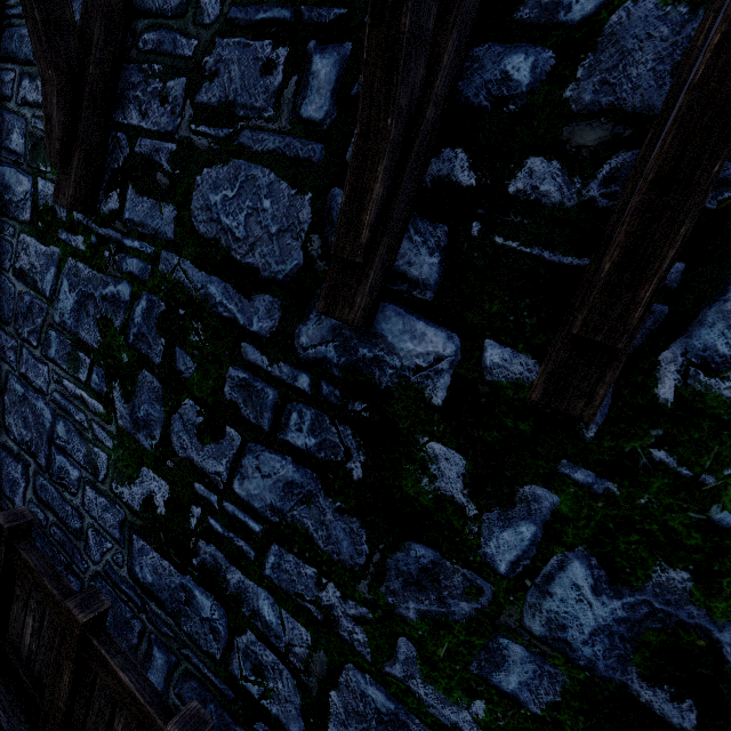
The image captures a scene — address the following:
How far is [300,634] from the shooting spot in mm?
1854

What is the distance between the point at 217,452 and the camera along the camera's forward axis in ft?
6.76

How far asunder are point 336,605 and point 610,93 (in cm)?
232

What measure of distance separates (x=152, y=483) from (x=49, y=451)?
126cm

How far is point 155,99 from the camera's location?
7.10 feet

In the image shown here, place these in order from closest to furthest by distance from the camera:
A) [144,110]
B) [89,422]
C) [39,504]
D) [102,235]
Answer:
[144,110], [102,235], [89,422], [39,504]

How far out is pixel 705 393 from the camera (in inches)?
44.3

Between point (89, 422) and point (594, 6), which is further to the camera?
point (89, 422)

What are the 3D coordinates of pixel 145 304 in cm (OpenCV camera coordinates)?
(-137, -38, 228)

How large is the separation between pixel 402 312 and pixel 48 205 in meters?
2.96

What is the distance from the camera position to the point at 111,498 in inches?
99.7

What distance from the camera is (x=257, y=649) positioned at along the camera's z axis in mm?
1990

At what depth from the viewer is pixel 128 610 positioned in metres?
2.50

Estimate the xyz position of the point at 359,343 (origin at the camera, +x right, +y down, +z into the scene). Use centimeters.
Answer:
(-3, -10, 164)

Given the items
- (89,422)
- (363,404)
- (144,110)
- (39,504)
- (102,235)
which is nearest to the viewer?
(363,404)

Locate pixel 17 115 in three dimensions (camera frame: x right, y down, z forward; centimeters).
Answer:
(-274, -196, 288)

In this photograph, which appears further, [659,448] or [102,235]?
[102,235]

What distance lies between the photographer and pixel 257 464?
1935 mm

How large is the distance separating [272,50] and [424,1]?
103 centimetres

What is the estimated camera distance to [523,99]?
1311 millimetres

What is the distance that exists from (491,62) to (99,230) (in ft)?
8.28

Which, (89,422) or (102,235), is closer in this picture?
(102,235)

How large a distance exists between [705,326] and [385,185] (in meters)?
1.12
